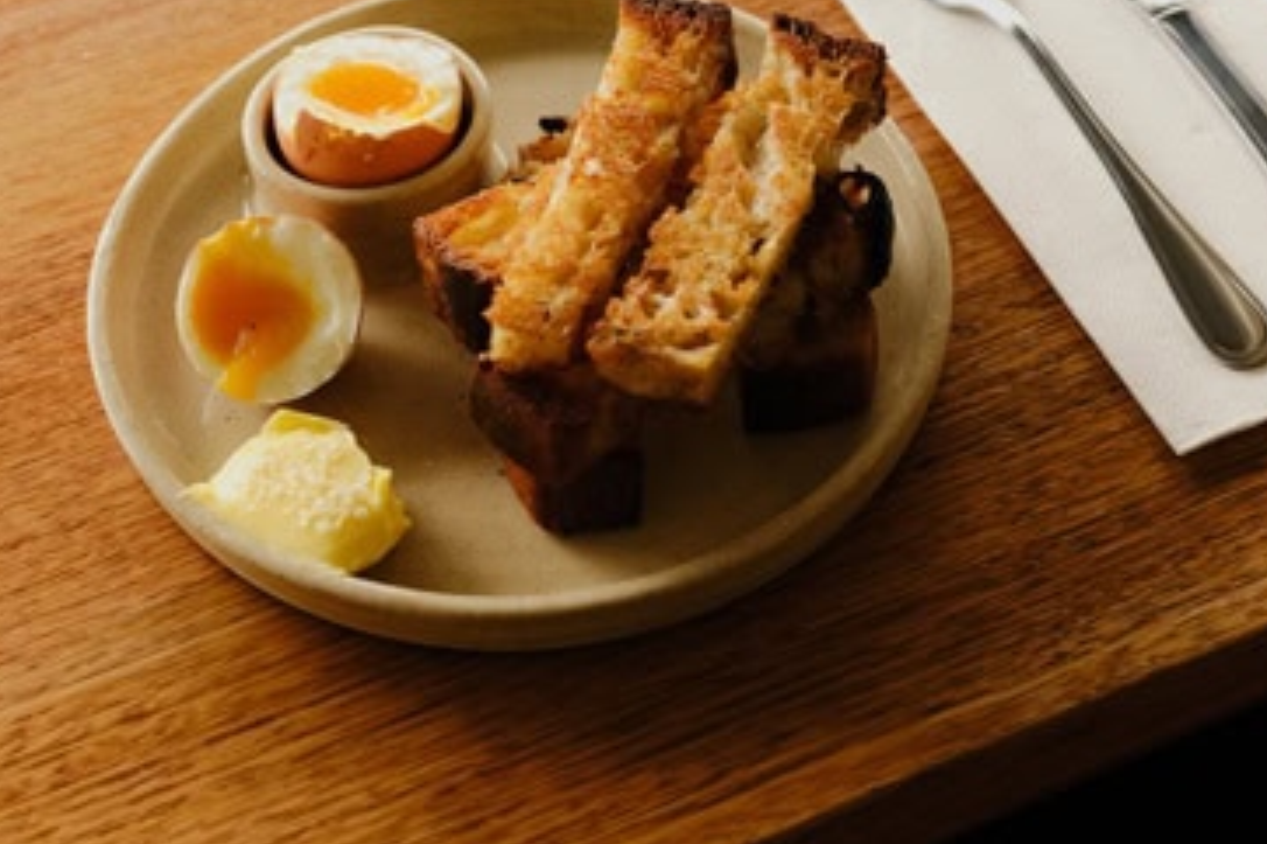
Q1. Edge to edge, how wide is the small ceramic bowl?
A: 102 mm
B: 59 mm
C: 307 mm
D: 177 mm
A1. B

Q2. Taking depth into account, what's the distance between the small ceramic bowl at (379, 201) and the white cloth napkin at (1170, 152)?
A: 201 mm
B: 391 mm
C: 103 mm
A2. A

